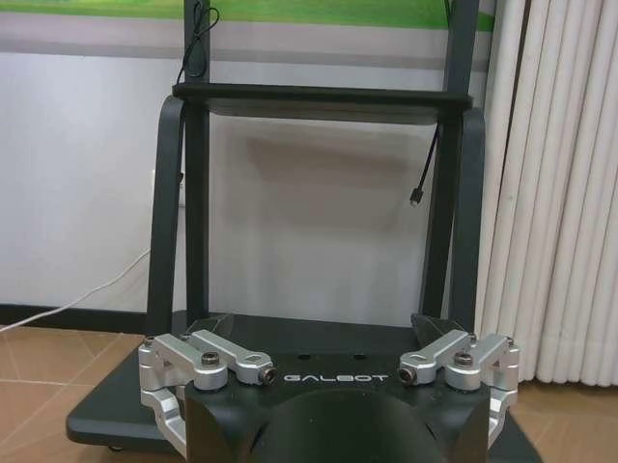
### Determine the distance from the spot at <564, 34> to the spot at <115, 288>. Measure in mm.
1133 mm

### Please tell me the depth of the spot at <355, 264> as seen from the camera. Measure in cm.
94.0 cm

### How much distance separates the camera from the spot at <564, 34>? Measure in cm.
69.6 cm

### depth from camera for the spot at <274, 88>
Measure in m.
0.584 m

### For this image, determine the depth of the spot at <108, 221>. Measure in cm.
93.4 cm

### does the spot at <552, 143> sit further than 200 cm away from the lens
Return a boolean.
false

